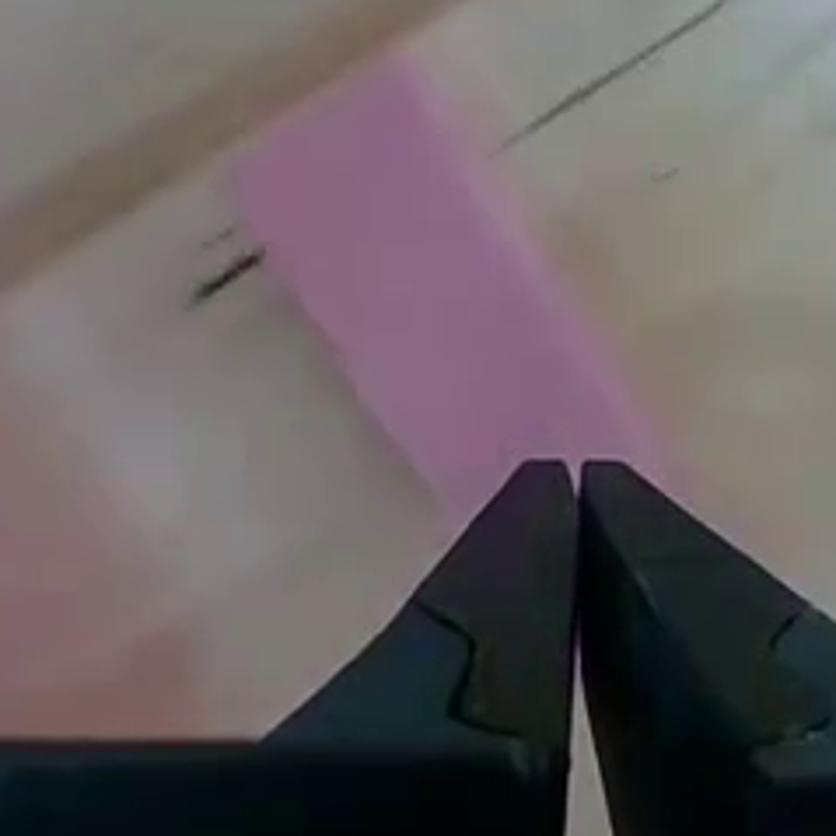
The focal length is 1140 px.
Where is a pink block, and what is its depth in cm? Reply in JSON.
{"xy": [393, 239], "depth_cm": 12.9}
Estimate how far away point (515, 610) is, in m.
0.073
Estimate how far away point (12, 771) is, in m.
0.035
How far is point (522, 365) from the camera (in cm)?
13.2
